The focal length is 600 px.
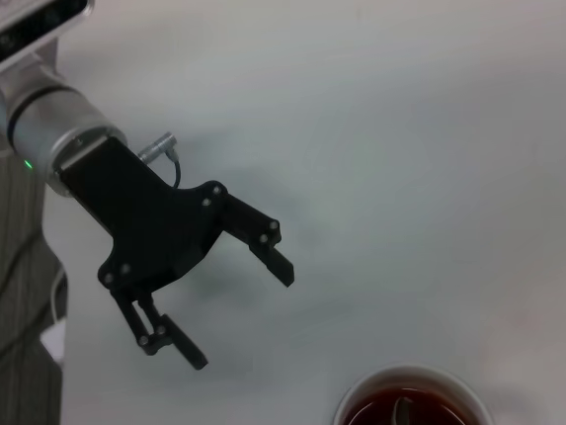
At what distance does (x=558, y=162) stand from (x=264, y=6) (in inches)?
11.95

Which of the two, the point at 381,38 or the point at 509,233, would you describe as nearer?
the point at 509,233

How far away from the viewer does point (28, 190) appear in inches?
59.03

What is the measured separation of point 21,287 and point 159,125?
100.9 centimetres

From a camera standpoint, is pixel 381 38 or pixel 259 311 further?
pixel 381 38

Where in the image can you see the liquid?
(404, 422)

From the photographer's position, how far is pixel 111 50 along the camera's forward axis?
1.872ft

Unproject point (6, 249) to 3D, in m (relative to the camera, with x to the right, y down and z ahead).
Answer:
(-0.645, 0.087, 1.424)

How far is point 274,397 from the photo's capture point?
1.268ft

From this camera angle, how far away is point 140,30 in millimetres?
580

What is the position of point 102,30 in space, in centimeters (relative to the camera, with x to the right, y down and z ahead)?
(-17.4, -17.6, 58.7)

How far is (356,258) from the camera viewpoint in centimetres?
42.8

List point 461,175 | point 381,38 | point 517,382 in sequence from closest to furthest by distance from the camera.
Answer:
point 517,382 → point 461,175 → point 381,38

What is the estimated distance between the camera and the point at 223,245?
0.447m

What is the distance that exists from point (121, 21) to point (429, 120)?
1.037 feet

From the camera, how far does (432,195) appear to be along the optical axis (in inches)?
17.52

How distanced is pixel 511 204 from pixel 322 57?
0.210 m

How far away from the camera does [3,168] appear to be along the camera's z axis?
5.072 ft
